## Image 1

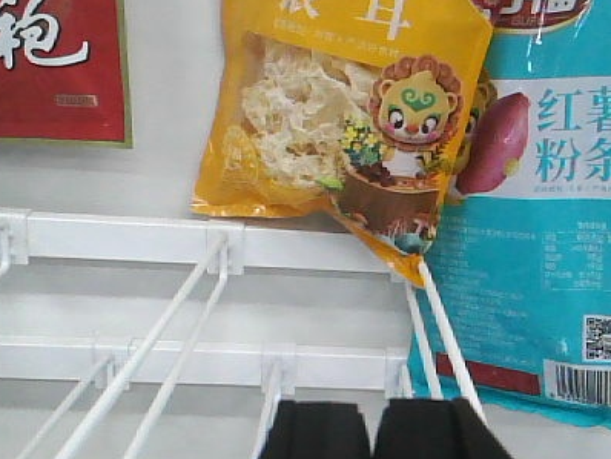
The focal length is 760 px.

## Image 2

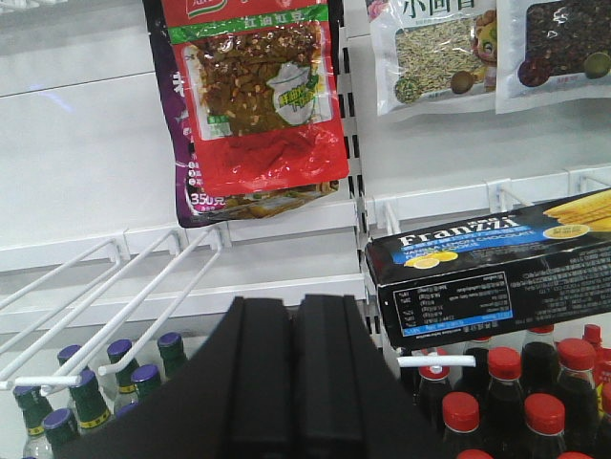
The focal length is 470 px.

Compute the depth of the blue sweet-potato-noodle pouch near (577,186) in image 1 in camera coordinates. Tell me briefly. Close to 0.44 m.
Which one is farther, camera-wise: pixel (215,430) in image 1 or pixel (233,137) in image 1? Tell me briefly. Pixel (215,430) in image 1, I'd say.
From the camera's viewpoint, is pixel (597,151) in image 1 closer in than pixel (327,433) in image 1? No.
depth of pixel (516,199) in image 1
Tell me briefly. Close to 0.45 m.
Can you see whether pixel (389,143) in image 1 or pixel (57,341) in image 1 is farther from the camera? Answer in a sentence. Pixel (57,341) in image 1 is further away.
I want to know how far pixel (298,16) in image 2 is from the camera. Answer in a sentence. That's 0.43 m.
